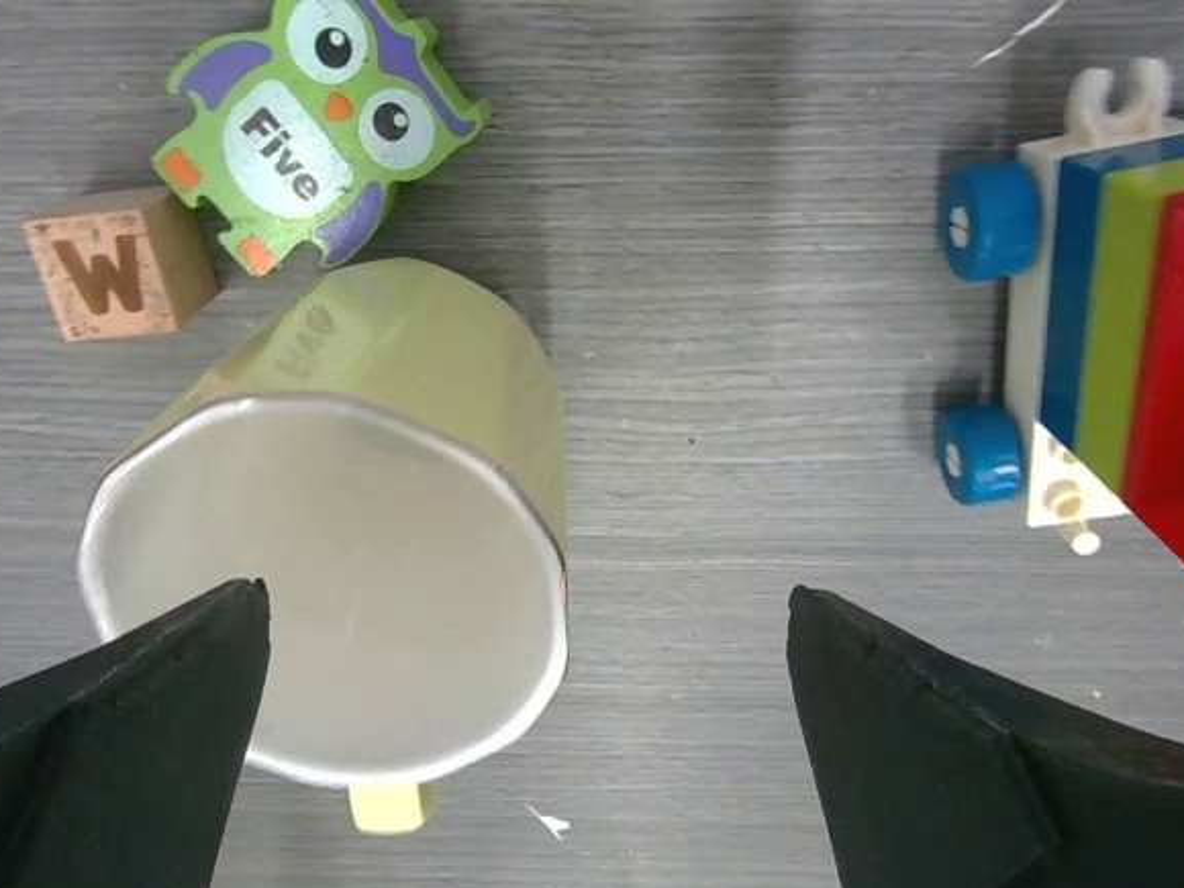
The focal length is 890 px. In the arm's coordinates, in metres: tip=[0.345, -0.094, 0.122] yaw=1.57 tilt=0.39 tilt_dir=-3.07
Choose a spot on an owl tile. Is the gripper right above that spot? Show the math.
Owl tile: at (333, 117)
Spot straight below the gripper: (526, 596)
Gap right in the picture ≈ -0.047 m
Gap up in the picture ≈ 0.068 m
Picture right, in the arm's axes = (cos(yaw), sin(yaw)) = (cos(1.57), sin(1.57)) = (0.001, 1.000)
Picture up, in the arm's axes = (-sin(yaw), cos(yaw)) = (-1.000, 0.001)
Move = gap right × picture right + gap up × picture up = -0.047 × (0.001, 1.000) + 0.068 × (-1.000, 0.001) = (-0.068, -0.047) m
Target = tip + move = (0.345, -0.094) + (-0.068, -0.047) = (0.277, -0.141) m
Distance to move = √((-0.068)² + (-0.047)²) = 0.083 m
Lined up (within 0.02 m)? 0.083 ≥ 0.02, so no
